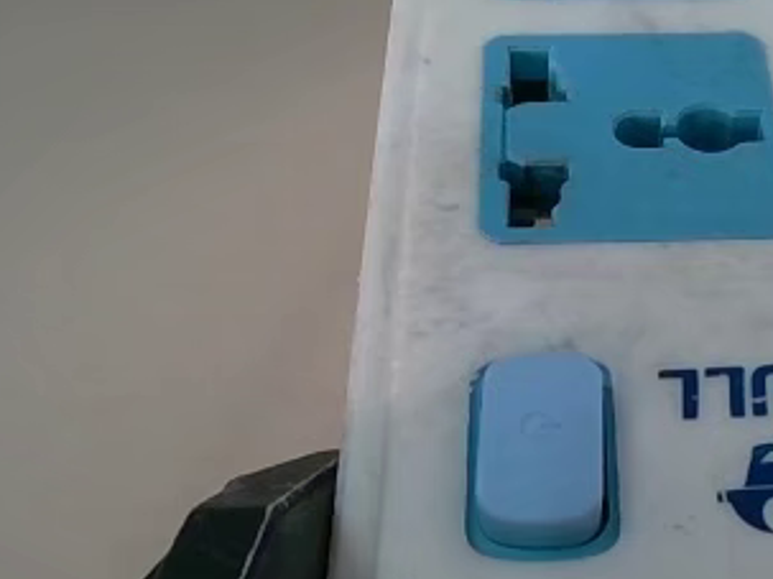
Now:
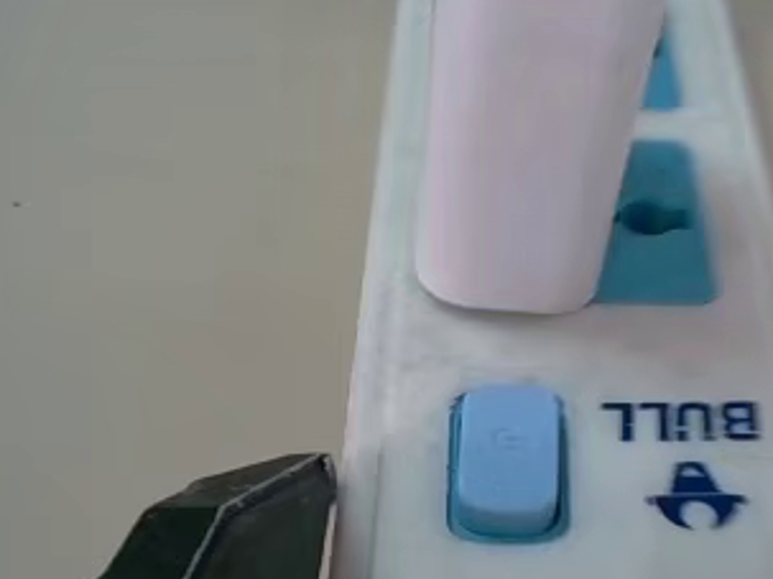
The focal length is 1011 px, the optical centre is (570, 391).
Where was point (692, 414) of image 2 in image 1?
moved
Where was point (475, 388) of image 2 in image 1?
moved
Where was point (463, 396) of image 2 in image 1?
moved
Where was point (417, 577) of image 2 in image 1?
moved
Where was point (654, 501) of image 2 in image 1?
moved
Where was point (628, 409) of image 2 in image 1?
moved
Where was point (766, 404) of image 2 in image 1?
moved
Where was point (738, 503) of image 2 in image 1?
moved
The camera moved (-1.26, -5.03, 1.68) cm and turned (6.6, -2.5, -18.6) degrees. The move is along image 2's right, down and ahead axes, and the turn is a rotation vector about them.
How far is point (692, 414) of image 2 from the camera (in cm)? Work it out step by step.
In image 1: it moved, so can't triangulate
Depth ≈ 11.4 cm
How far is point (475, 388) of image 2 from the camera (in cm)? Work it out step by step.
In image 1: it moved, so can't triangulate
Depth ≈ 11.0 cm
